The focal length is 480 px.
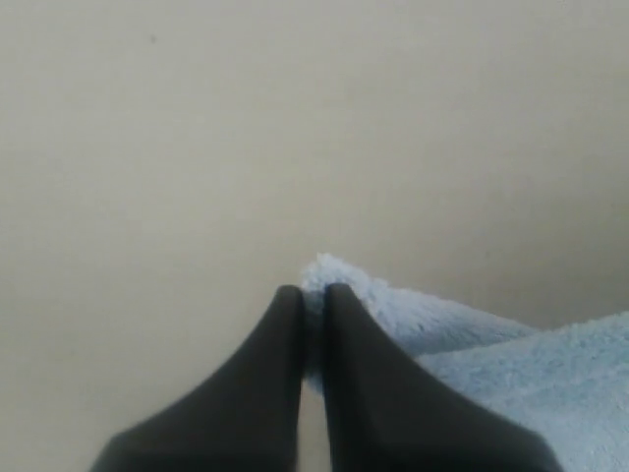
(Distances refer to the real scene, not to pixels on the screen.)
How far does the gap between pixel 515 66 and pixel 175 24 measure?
0.706 ft

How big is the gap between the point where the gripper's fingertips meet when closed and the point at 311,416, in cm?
17.4

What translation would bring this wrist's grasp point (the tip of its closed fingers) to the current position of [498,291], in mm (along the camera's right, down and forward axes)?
(99, 10, 144)

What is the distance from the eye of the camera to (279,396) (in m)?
0.07

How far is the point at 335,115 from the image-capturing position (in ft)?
0.97

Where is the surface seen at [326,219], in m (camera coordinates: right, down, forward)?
(0.008, 0.003, 0.287)

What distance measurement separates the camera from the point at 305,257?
286 mm

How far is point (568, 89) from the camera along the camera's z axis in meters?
0.27

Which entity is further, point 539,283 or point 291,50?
point 291,50

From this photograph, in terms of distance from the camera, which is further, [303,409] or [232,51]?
[232,51]

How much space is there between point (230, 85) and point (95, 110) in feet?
0.31

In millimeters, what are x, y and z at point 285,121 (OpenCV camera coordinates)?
(-17, -57, 300)

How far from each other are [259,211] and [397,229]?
8.3cm

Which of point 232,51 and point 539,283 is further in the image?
point 232,51

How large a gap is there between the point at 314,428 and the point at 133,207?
0.569 ft

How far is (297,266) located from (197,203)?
0.249 feet

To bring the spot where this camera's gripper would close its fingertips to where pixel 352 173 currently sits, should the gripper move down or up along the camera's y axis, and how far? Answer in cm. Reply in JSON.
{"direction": "up", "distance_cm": 5.6}

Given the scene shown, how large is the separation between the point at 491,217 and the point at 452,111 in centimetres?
6.5

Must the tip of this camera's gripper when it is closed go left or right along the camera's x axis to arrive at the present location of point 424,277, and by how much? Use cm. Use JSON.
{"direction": "right", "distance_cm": 6.1}

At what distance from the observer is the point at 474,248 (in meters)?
0.27

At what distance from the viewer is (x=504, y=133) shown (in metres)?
0.28

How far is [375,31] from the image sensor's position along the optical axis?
0.30 metres

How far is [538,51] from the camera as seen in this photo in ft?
0.91

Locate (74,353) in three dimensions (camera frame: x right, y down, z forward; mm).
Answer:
(-148, 87, 303)

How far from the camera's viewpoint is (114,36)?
1.081 ft
